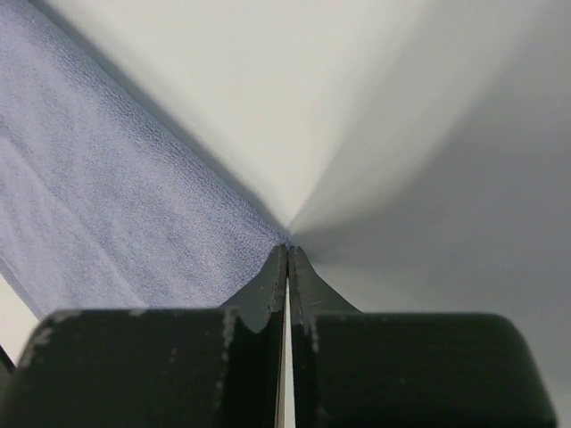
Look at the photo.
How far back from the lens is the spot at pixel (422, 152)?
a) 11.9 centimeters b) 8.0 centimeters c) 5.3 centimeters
a) 11.9 centimeters
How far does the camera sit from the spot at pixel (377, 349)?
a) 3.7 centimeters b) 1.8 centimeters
a) 3.7 centimeters
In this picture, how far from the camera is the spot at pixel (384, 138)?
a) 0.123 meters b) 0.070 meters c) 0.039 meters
a) 0.123 meters
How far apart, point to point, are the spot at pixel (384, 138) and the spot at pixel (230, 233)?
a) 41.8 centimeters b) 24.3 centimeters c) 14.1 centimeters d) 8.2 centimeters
d) 8.2 centimeters
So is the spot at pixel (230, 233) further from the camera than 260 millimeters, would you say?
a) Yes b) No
b) No
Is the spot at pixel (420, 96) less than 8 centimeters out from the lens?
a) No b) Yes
a) No
